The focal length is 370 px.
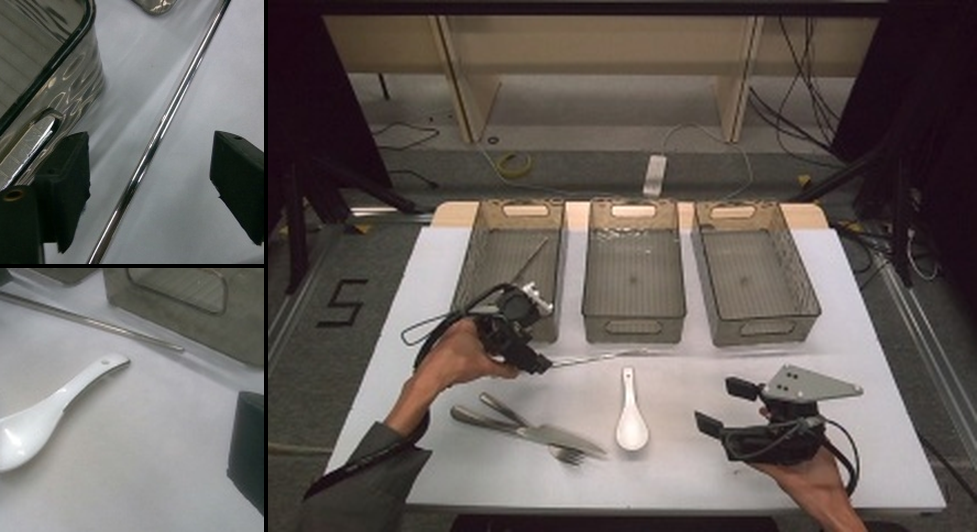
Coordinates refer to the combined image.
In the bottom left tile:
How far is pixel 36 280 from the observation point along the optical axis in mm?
365

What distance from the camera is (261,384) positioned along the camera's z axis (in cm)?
24.9

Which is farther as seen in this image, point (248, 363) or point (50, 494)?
point (248, 363)

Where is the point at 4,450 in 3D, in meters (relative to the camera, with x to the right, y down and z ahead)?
(-0.076, 0.030, 0.211)

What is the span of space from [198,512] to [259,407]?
11.4 cm

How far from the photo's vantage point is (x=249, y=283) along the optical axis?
0.217 m

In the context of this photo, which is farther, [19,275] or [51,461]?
[19,275]

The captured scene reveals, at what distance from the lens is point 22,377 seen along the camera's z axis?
26.9 cm

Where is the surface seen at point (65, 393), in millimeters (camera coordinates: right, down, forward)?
(-44, -4, 237)

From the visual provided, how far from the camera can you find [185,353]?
0.900 feet

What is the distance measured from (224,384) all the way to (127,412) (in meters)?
0.066

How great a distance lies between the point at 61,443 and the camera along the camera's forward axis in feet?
0.742

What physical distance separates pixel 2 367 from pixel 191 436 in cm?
15.4

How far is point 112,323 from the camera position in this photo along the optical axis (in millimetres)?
306

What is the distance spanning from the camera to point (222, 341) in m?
0.260

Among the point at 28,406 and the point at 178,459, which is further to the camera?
the point at 28,406

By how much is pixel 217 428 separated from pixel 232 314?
2.83 inches
